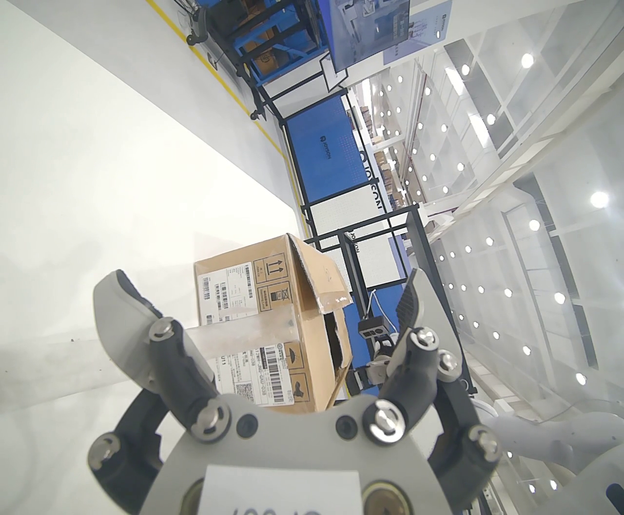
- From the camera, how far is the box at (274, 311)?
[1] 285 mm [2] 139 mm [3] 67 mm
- [1] 285 mm
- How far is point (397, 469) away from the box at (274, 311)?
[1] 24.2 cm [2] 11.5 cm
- [1] 24.2 cm
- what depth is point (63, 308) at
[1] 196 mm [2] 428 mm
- [1] 196 mm
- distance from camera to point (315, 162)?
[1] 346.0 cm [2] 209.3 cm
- [1] 346.0 cm
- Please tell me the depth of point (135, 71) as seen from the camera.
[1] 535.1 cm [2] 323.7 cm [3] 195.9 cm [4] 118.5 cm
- [4] 118.5 cm
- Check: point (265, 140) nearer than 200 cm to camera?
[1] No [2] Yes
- [1] No
